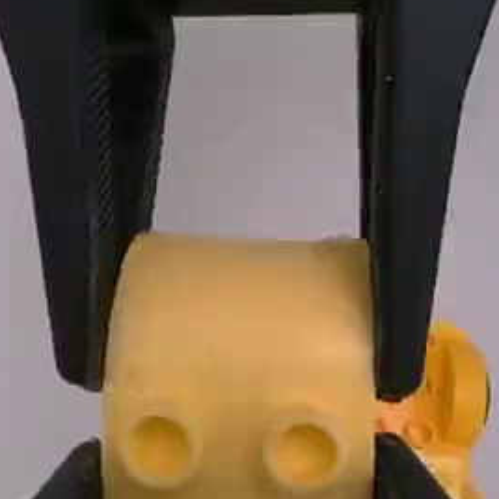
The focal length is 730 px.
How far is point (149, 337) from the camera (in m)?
0.086
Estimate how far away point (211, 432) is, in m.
0.082
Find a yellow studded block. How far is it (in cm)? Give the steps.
Position in the image: (241, 384)
Opposite edges: (105, 438), (373, 446)
Size in the image = √((373 - 105)² + (446 - 438)²) = 268 px
Physical size ≈ 3.1 cm
Depth = focal length · physical size / size in the image = 730 · 3.1 / 268 = 8.4 cm
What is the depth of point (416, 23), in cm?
7.7
